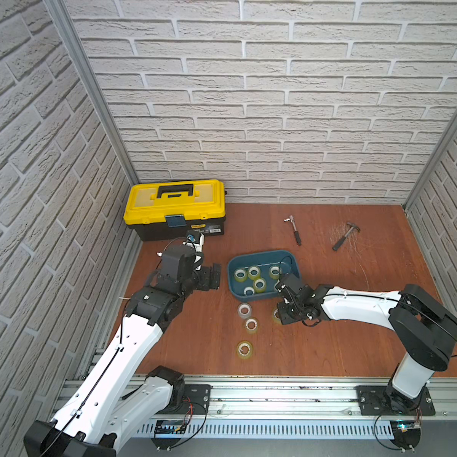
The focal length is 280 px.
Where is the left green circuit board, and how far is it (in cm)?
(171, 426), 74.0 cm
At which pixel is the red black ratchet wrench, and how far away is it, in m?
(298, 240), 1.100 m
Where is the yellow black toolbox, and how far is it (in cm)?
(155, 210), 99.0 cm
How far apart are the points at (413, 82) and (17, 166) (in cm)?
109.5
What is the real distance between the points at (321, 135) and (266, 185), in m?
0.311
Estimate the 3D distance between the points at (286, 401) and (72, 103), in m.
1.038
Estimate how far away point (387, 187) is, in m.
1.204
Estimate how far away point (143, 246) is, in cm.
109.5
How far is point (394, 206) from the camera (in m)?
1.233
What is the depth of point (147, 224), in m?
0.988
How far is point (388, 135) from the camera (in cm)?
101.4
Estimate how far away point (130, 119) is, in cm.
96.3
